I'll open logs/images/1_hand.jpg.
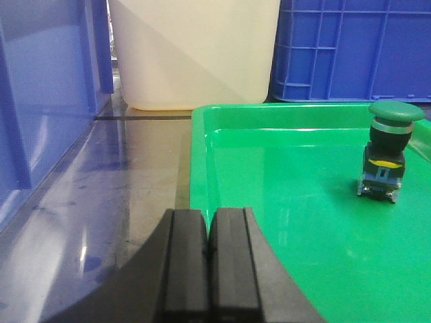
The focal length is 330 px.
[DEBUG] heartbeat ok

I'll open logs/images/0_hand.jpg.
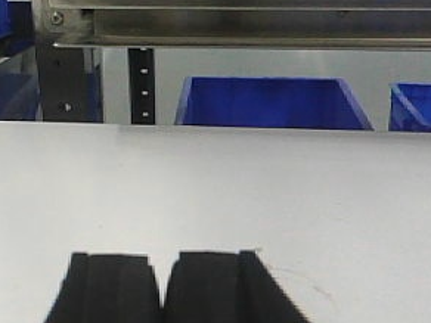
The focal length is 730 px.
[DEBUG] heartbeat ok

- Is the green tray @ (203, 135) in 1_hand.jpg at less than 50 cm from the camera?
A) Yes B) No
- A)
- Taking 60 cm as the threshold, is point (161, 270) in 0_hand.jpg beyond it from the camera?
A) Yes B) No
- B)
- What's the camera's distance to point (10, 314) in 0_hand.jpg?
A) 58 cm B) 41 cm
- B)
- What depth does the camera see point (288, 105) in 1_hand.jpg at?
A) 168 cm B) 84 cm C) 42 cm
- C)
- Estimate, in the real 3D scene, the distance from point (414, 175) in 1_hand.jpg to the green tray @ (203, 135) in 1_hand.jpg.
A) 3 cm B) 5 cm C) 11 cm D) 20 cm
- D)
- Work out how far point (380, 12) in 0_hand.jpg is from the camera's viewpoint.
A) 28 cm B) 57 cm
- B)
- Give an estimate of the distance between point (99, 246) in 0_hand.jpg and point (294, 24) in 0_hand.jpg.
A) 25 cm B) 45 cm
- A)
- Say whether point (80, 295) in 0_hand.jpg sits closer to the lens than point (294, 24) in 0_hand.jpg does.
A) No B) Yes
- B)
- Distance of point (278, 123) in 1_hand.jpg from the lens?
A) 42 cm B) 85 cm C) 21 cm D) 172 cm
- A)
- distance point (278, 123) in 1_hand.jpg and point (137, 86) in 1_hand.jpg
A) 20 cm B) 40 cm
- A)
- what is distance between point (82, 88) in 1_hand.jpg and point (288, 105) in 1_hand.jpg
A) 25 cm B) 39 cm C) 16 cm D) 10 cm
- A)
